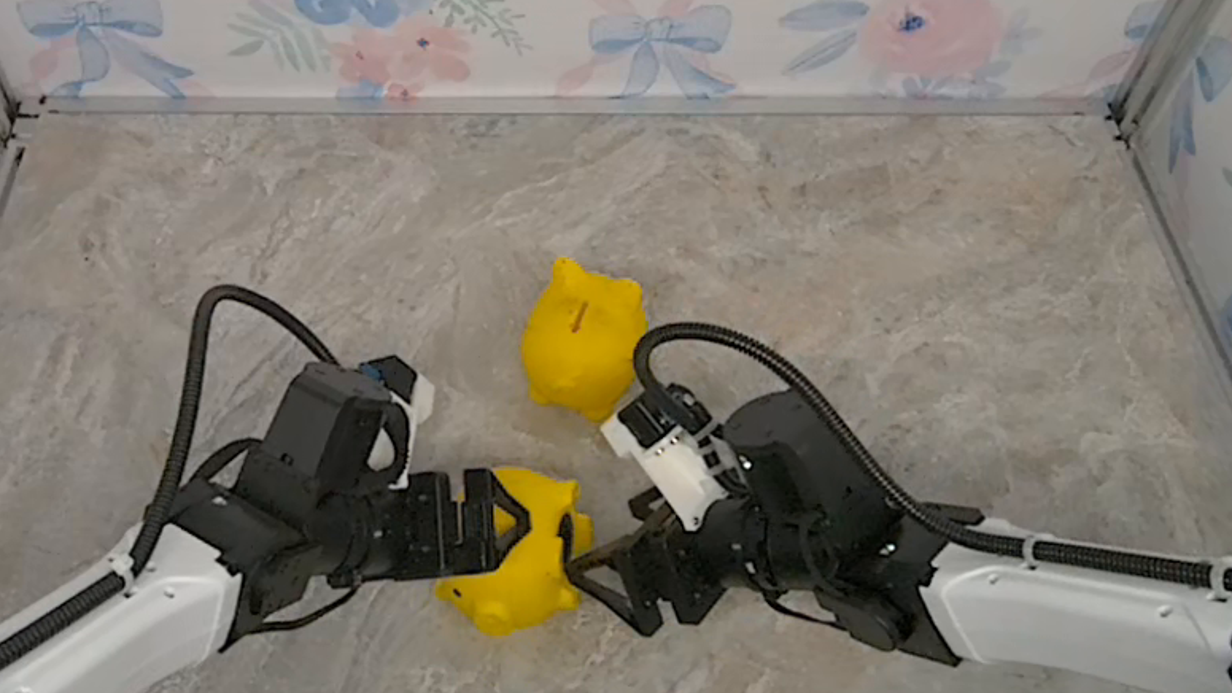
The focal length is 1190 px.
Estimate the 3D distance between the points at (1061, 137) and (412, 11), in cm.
67.4
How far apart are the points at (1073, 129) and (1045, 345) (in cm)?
28.6
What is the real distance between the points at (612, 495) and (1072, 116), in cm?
66.6
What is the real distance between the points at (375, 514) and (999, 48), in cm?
84.7
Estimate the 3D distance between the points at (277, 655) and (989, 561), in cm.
51.8
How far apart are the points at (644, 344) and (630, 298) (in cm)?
26.3
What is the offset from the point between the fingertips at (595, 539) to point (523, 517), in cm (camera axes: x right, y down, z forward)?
-5.3, -2.5, -3.6
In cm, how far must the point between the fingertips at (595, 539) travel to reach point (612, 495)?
10.3
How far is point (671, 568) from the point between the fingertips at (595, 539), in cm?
10.8
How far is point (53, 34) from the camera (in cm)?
120.2
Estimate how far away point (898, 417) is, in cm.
101.2
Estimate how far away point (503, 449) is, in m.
0.99
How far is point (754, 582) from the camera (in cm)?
75.8
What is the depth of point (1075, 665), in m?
0.57
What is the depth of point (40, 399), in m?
1.01
